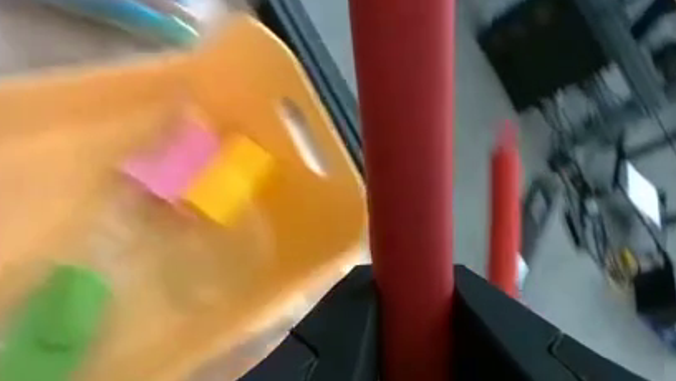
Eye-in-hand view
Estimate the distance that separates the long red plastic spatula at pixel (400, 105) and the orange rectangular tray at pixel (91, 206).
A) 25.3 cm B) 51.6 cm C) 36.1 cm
A
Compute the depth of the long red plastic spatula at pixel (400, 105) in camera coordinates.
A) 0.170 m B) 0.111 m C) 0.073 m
C
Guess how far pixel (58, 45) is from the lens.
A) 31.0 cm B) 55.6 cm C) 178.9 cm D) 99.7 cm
A
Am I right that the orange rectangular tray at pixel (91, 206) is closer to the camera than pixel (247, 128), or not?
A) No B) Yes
B
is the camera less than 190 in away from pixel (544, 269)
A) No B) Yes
B
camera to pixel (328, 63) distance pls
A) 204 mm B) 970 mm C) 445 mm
C
